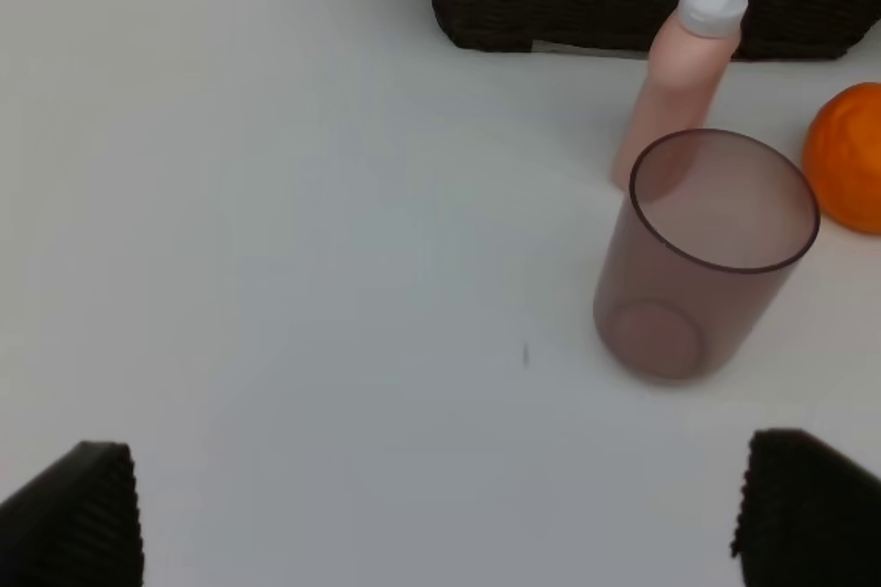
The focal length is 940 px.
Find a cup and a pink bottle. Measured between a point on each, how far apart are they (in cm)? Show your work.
Cup: at (717, 223), depth: about 37.9 cm
Pink bottle: at (692, 48), depth: about 40.3 cm
Difference across the image: about 7.5 cm
Depth difference = 40.3 - 37.9 = 2.4 cm
Total distance = sqrt(difference across the image^2 + depth difference^2) = sqrt(7.5^2 + 2.4^2) = 7.9 cm
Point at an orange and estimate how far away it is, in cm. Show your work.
Position in the image: (850, 161)
Edge pixels: (851, 87), (851, 228)
Apparent size = 228 - 87 = 141 px
Actual size: about 6.8 cm
Distance from the camera = focal length * actual size / apparent size = 940 * 6.8 / 141 = 45.3 cm
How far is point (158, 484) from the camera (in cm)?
37.4
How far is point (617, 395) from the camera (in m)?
0.408
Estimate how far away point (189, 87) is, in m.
0.499
